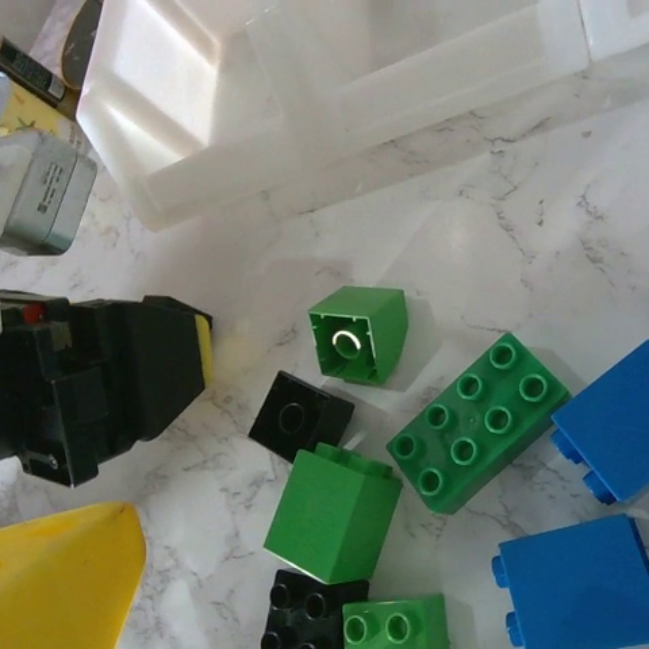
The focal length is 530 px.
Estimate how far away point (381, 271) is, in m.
0.253
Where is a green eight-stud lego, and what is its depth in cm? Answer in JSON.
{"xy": [476, 419], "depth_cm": 18.8}
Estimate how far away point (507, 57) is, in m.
0.212
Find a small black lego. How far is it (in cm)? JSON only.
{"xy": [302, 414], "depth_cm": 22.0}
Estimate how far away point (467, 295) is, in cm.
22.8
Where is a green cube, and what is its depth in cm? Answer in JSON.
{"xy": [337, 510], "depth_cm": 18.8}
